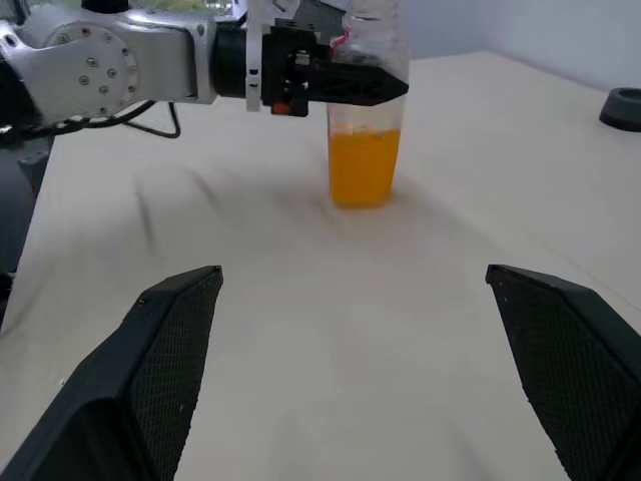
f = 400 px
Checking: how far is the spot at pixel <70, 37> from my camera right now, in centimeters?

That's 23.8 cm.

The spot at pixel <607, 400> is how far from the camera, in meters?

The camera is 0.062 m from the spot at pixel <607, 400>.

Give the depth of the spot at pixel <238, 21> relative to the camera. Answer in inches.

About 10.8 in from the camera.

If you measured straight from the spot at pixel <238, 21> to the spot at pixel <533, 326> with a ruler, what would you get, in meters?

roughly 0.277 m

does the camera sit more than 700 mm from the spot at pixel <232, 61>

No

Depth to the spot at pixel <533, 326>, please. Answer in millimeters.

Approximately 83 mm.

